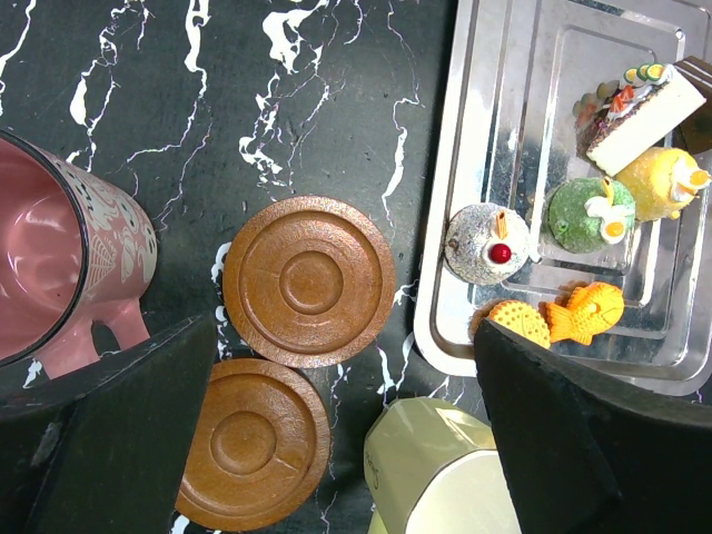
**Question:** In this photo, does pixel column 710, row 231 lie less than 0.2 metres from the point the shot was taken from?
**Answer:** Nope

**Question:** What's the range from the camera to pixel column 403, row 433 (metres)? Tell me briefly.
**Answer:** 0.238 metres from the camera.

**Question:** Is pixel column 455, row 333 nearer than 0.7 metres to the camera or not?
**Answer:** Yep

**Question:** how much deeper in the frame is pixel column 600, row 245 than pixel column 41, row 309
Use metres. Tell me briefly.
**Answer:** 0.056 metres.

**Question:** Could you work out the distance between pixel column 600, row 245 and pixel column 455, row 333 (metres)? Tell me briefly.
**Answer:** Roughly 0.117 metres.

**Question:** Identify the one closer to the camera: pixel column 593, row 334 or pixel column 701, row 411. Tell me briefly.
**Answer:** Pixel column 701, row 411 is nearer the lens.

